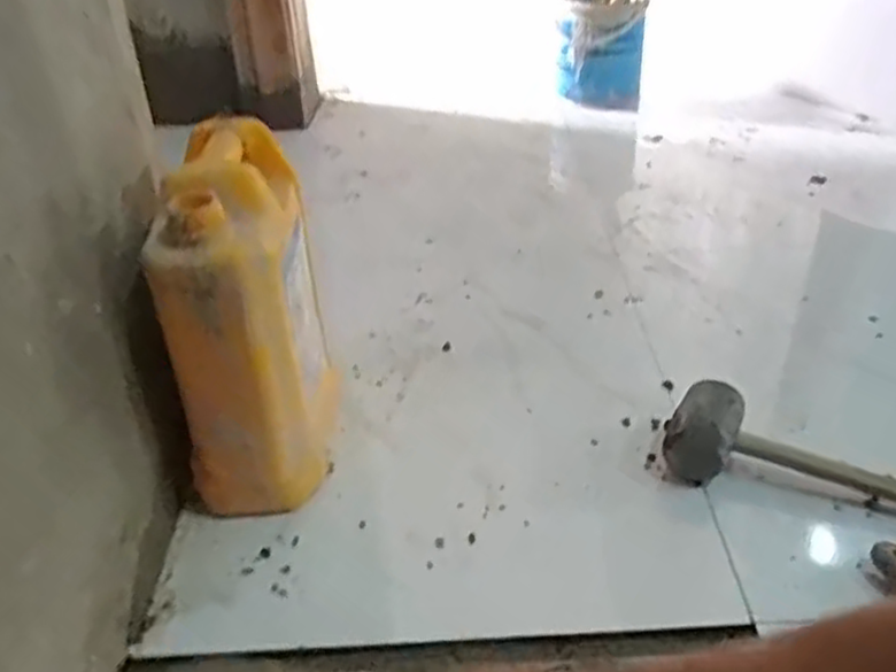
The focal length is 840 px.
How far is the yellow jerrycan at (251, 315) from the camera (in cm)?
73.7
